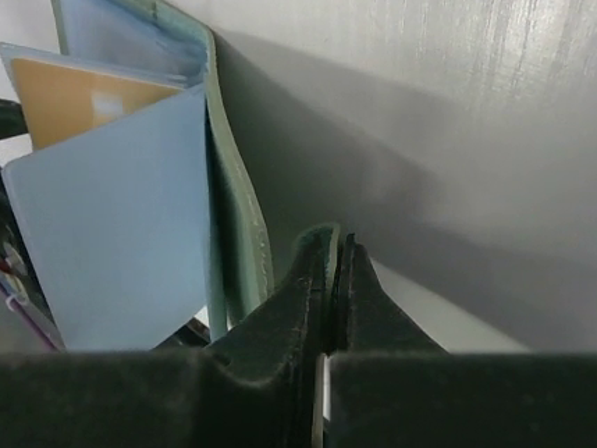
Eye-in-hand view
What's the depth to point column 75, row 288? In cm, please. 13.8 cm
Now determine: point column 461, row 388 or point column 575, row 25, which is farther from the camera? point column 575, row 25
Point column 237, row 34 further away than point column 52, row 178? yes
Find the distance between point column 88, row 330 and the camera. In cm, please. 14.7 cm
